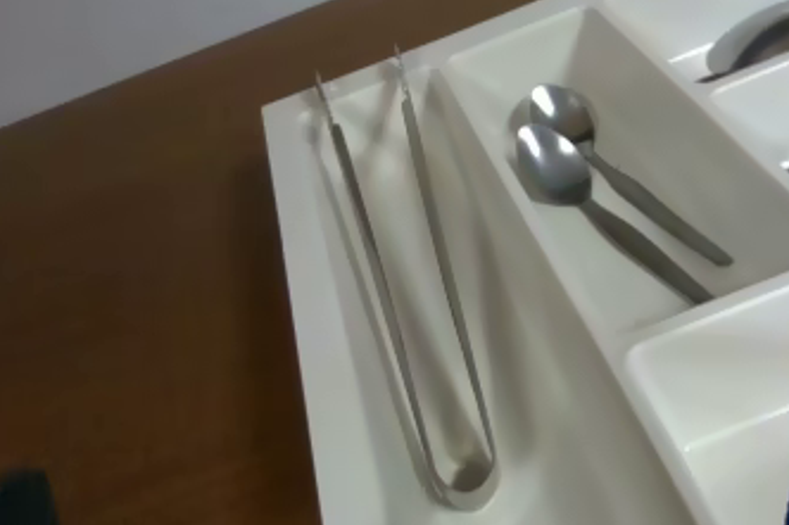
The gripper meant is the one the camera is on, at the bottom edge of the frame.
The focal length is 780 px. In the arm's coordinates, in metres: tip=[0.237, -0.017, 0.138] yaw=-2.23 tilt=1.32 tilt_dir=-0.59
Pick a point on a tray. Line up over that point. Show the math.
Tray: at (376, 514)
Spot straight below the gripper: below the picture
Offset right in the picture ~ -0.041 m
Offset up in the picture ~ 0.056 m
Picture right, in the arm's axes = (cos(yaw), sin(yaw)) = (cos(-2.23), sin(-2.23)) = (-0.612, -0.790)
Picture up, in the arm's axes = (-sin(yaw), cos(yaw)) = (0.790, -0.612)
Move = offset right * picture right + offset up * picture up = -0.041 * (-0.612, -0.790) + 0.056 * (0.790, -0.612) = (0.069, -0.002) m
Goal = tip + move = (0.237, -0.017) + (0.069, -0.002) = (0.306, -0.019) m
Distance to move = sqrt(0.069**2 + (-0.002)**2) = 0.069 m
Lined up before moving (within 0.02 m)? 0.069 >= 0.02, so no
